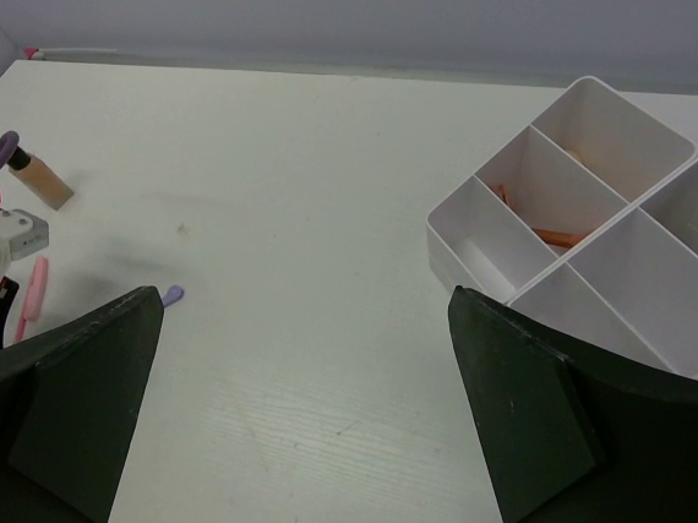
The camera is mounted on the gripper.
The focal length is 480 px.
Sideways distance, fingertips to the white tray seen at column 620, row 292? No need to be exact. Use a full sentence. Compared with the fingertips, the white tray seen at column 620, row 292 sits off to the side by 24 cm to the right.
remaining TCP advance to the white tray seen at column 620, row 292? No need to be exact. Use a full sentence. Measured along the approach axis, the fingertips are short of the white tray seen at column 620, row 292 by 12 cm.
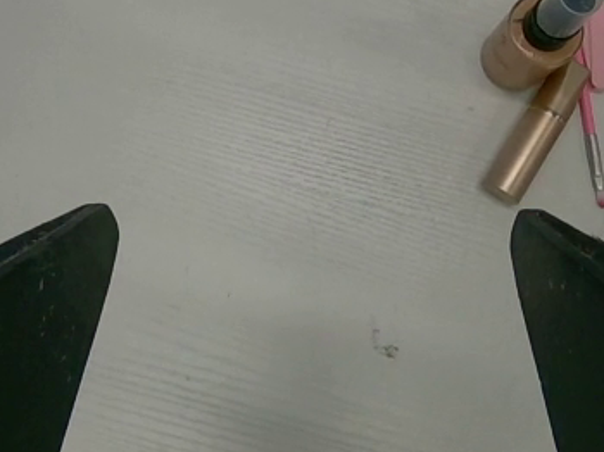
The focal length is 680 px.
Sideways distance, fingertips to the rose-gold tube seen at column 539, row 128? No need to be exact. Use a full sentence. Compared with the fingertips, the rose-gold tube seen at column 539, row 128 sits off to the side by 10 cm to the right.
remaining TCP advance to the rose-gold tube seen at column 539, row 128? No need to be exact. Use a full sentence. Measured along the approach axis, the fingertips are short of the rose-gold tube seen at column 539, row 128 by 14 cm.
